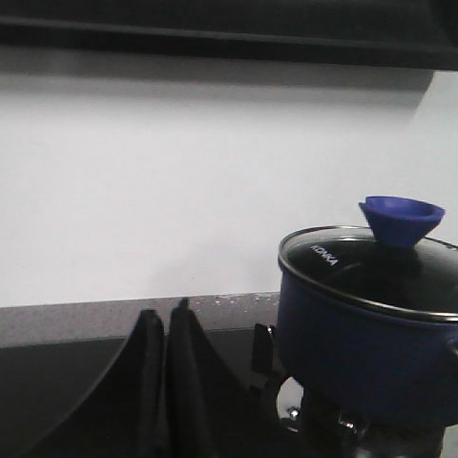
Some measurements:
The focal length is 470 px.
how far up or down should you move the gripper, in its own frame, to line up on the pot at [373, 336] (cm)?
10.9 down
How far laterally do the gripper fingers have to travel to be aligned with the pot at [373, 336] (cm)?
13.3 right
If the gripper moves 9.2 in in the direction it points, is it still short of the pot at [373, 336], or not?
No
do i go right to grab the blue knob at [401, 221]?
Yes
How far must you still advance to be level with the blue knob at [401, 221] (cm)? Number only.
20.7
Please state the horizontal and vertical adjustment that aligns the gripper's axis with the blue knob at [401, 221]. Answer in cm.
16.6 right / 5.2 down
